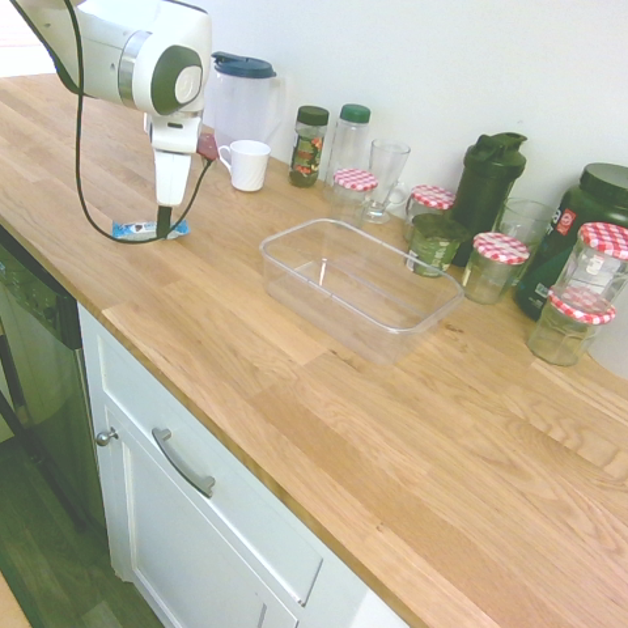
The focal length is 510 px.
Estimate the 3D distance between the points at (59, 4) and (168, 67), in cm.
17.4
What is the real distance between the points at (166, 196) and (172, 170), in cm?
3.9
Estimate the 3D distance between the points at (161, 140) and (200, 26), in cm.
15.2
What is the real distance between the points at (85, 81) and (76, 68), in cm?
1.8
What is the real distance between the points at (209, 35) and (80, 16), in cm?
17.1
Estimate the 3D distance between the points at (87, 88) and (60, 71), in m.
0.04
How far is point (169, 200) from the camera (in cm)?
74.4
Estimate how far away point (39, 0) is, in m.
0.46
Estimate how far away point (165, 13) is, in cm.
64.3
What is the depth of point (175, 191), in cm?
73.7
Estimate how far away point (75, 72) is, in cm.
63.7
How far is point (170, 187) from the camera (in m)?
0.73
